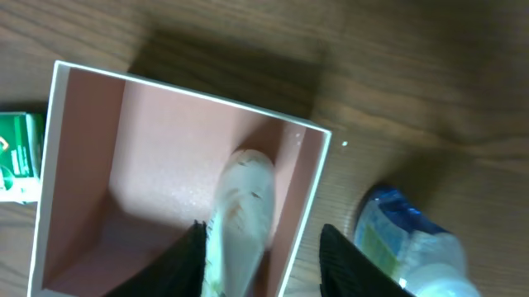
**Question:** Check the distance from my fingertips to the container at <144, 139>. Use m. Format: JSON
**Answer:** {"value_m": 0.223}

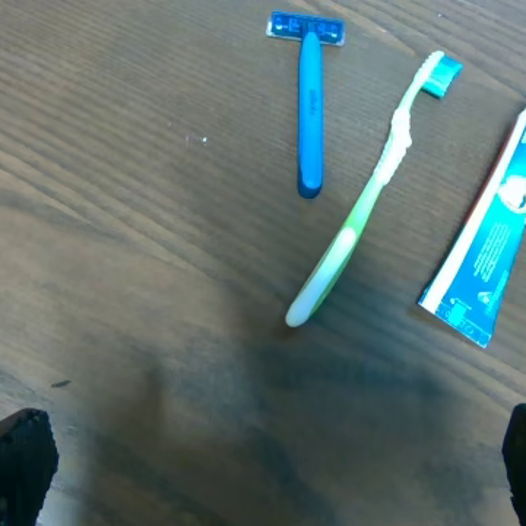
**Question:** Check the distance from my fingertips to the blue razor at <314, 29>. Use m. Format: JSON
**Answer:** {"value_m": 0.229}

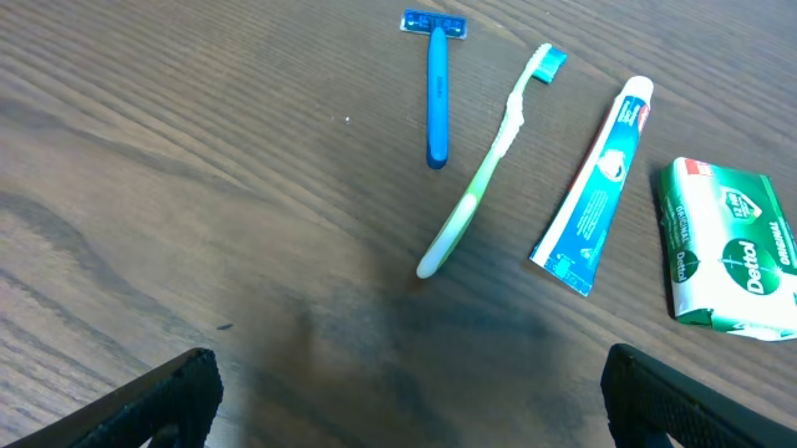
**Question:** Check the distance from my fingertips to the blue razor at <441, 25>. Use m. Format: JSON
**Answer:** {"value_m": 0.229}

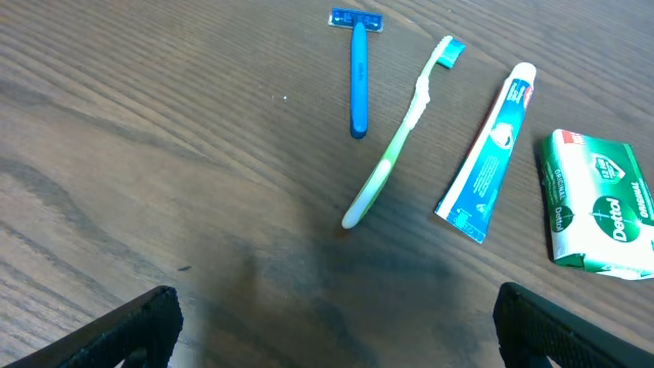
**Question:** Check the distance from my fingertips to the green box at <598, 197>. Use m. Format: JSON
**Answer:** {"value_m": 0.183}

